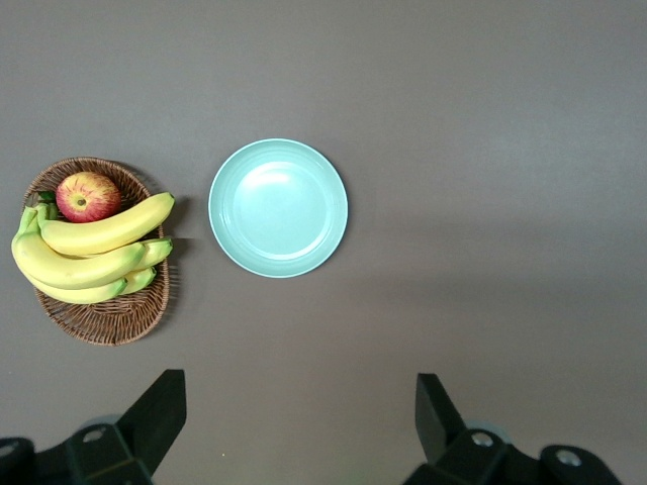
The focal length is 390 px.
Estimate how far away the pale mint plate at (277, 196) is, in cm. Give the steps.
Real span: about 19.9 cm
Opposite edges: (278, 138), (278, 277)
Apparent span = 277 - 138 = 139 px
Depth = focal length * real span / apparent span = 390 * 19.9 / 139 = 55.8 cm
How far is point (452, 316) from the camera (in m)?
0.61
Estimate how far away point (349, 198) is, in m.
0.58
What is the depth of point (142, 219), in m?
0.52
